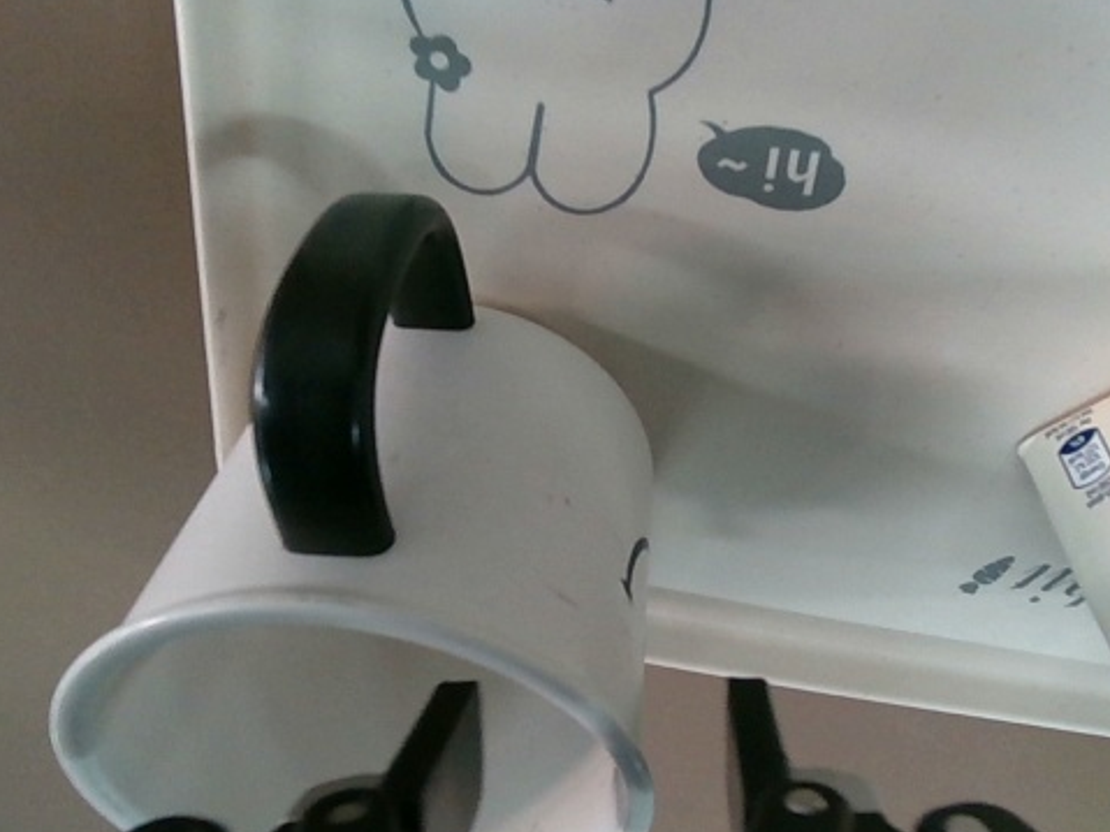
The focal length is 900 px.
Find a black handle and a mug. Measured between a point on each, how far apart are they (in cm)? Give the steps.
Black handle: pixel (383, 253), depth ≈ 12.5 cm
Mug: pixel (425, 517), depth ≈ 13.6 cm
Offset in the image plane ≈ 3.9 cm
Depth offset = 13.6 − 12.5 = 1.1 cm
Distance = √(offset in the image plane² + depth offset²) = √(3.9² + 1.1²) = 4.1 cm
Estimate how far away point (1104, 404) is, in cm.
19.8
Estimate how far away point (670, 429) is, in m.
0.211
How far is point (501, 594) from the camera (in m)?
0.131
